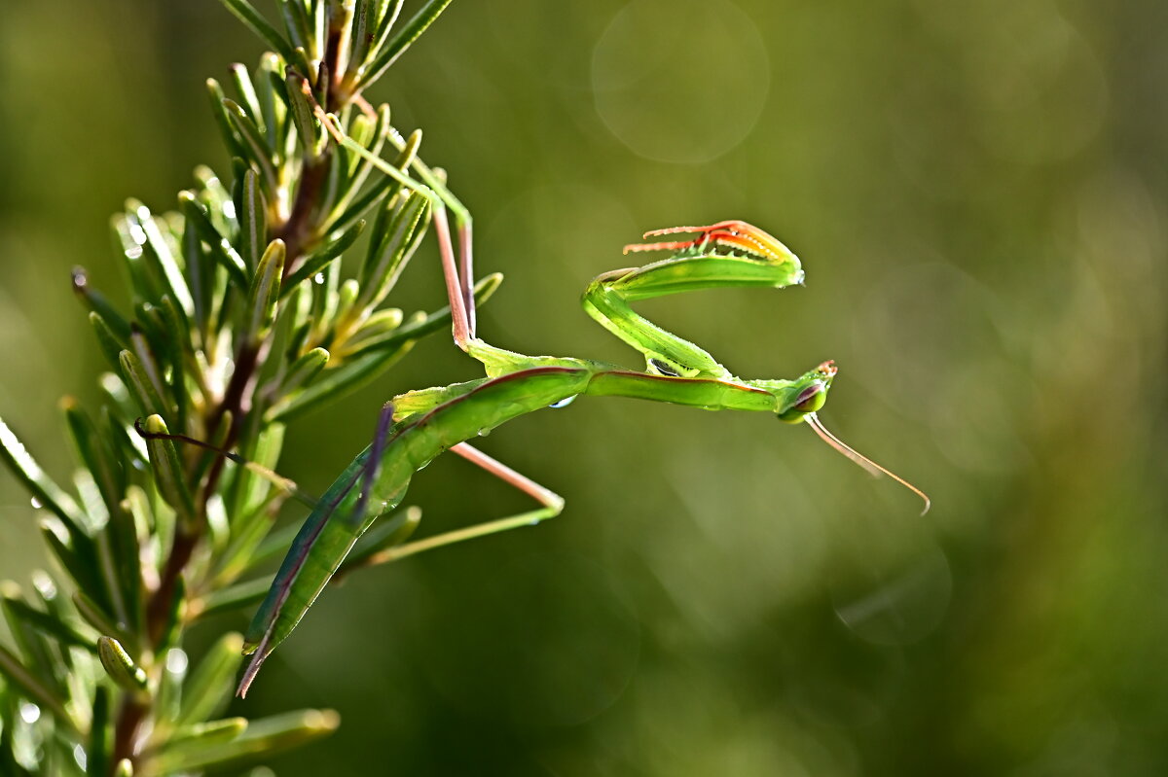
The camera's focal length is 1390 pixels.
Along the optical axis, what's the offset from the green praying mantis seen at (532,389) to the spot at pixel (464,476)? Use a full sentence.
=> Subtracting the depth of the green praying mantis seen at (532,389) from that of the spot at pixel (464,476) gives 4.3 centimetres.
Along the optical axis, what's the offset from the green needle-like leaf seen at (258,740) to the spot at pixel (928,551)? Use a full sentence.
=> Subtracting the depth of the green needle-like leaf seen at (258,740) from that of the spot at pixel (928,551) gives 5.3 centimetres.
Please verify whether the lens is less than 10 centimetres from the spot at pixel (1002,329). Answer yes or no.
=> no
What's the range from the camera to the spot at pixel (846,461)? Use a full sentence.
=> The estimated depth of the spot at pixel (846,461) from the camera is 16.2 centimetres.
